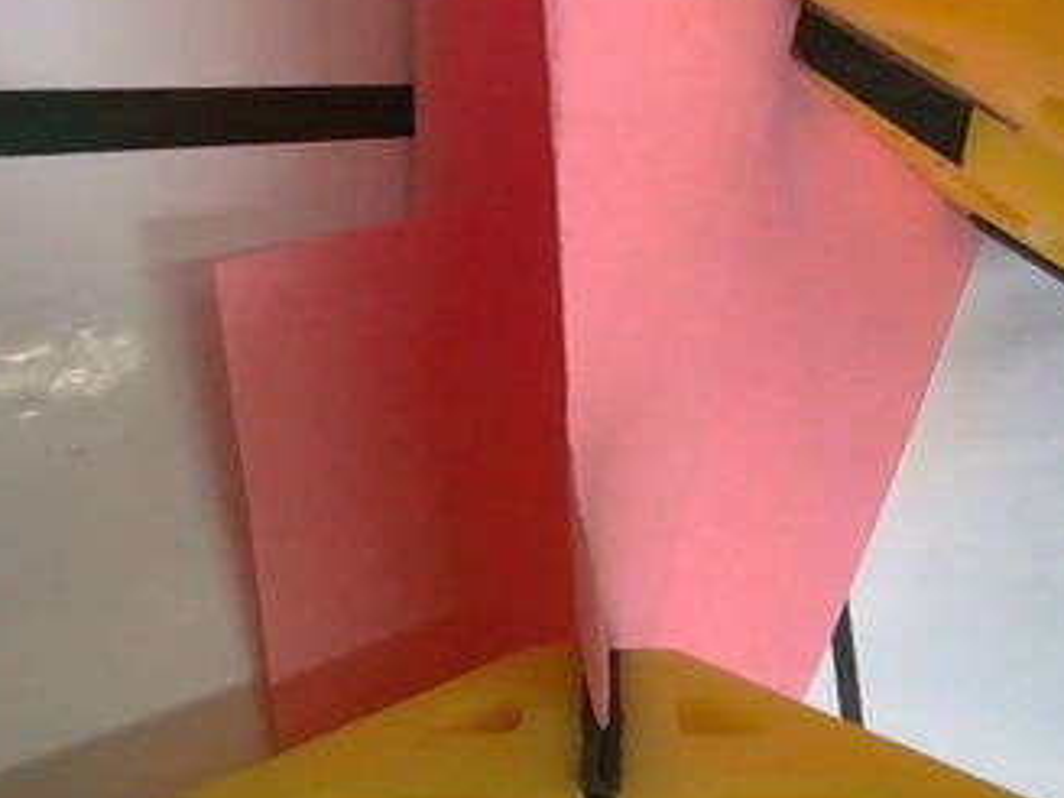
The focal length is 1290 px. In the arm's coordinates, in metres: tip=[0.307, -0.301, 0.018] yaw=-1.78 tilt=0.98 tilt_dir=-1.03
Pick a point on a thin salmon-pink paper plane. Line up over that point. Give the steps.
Thin salmon-pink paper plane: pixel (614, 384)
Where the gripper would land: (504, 692)
Offset right in the image ≈ 0.004 m
Offset up in the image ≈ 0.024 m
Image right, in the arm's axes = (cos(yaw), sin(yaw)) = (cos(-1.78), sin(-1.78)) = (-0.208, -0.978)
Image up, in the arm's axes = (-sin(yaw), cos(yaw)) = (0.978, -0.208)
Move = offset right · image right + offset up · image up = 0.004 · (-0.208, -0.978) + 0.024 · (0.978, -0.208) = (0.023, -0.009) m
Goal = tip + move = (0.307, -0.301) + (0.023, -0.009) = (0.330, -0.310) m
Length of the move = √(0.023² + (-0.009)²) = 0.025 m
Lined up before moving (within 0.02 m)? 0.025 ≥ 0.02, so no
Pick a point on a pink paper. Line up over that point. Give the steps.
Pink paper: pixel (760, 267)
Where the gripper would land: (504, 692)
Offset right in the image ≈ 0.029 m
Offset up in the image ≈ 0.036 m
Image right, in the arm's axes = (cos(yaw), sin(yaw)) = (cos(-1.78), sin(-1.78)) = (-0.208, -0.978)
Image up, in the arm's axes = (-sin(yaw), cos(yaw)) = (0.978, -0.208)
Move = offset right · image right + offset up · image up = 0.029 · (-0.208, -0.978) + 0.036 · (0.978, -0.208) = (0.029, -0.036) m
Goal = tip + move = (0.307, -0.301) + (0.029, -0.036) = (0.336, -0.337) m
Length of the move = √(0.029² + (-0.036)²) = 0.046 m
Lined up before moving (within 0.02 m)? 0.046 ≥ 0.02, so no
